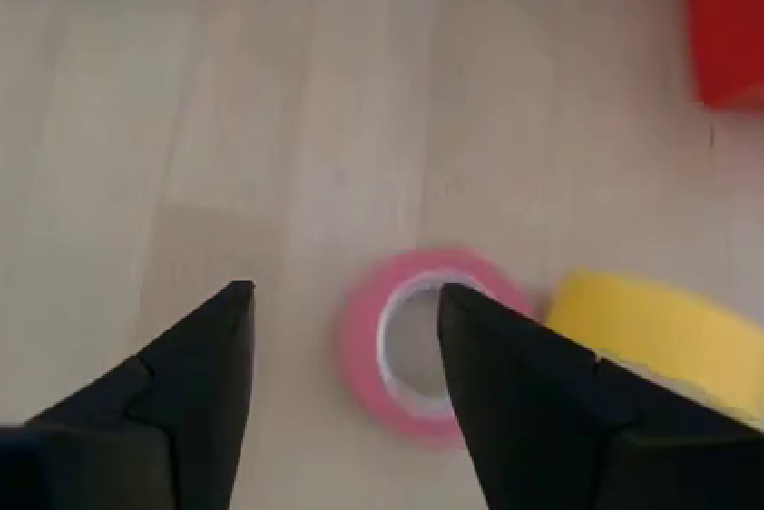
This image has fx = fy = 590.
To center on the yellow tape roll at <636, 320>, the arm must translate right.
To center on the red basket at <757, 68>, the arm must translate right.
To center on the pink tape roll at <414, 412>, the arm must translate right.
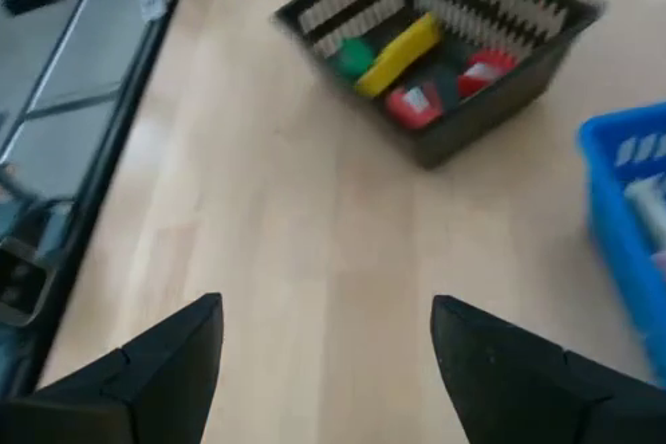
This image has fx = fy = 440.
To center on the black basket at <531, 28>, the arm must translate right.
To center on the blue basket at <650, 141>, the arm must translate right.
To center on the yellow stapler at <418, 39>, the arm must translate right.
